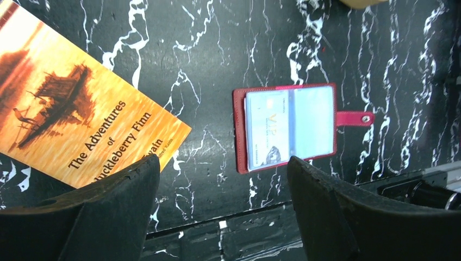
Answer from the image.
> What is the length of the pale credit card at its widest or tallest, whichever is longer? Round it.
9 cm
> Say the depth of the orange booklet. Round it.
21 cm
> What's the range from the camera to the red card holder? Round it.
34 cm
